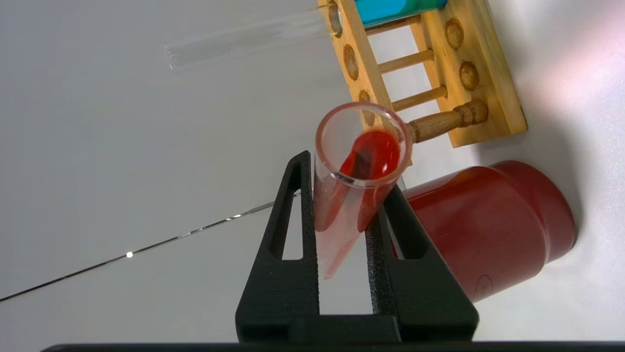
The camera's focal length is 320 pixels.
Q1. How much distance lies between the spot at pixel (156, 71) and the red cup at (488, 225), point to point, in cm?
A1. Somewhere around 38.3 cm.

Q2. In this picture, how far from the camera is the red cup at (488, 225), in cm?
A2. Somewhere near 17.6 cm.

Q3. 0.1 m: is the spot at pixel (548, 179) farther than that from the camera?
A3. yes

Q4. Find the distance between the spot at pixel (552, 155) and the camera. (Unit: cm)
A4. Approximately 18.4 cm.

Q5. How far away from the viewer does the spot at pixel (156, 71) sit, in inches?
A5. I'd say 14.9 in.

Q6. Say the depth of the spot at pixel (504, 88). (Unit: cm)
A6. Approximately 19.1 cm.

